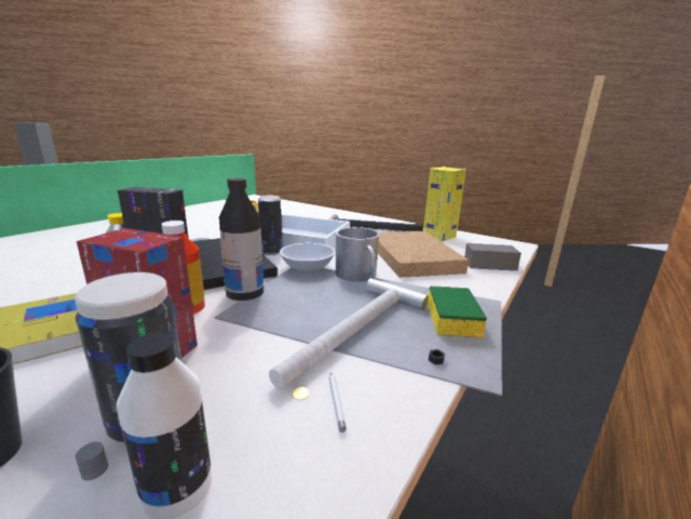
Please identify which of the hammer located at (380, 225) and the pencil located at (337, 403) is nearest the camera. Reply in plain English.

Looks like the pencil.

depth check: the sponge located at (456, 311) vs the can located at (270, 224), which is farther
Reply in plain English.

The farther one is the can.

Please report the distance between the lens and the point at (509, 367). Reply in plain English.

Roughly 183.3 centimeters from the viewpoint.

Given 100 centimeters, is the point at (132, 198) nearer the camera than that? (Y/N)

Y

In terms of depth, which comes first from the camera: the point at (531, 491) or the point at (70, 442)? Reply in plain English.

The point at (70, 442) is closer.

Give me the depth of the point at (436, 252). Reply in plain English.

About 79.2 centimeters.

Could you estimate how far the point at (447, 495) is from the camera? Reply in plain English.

It's 117.4 centimeters away.

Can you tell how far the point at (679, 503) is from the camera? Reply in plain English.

Maybe 46.6 centimeters.

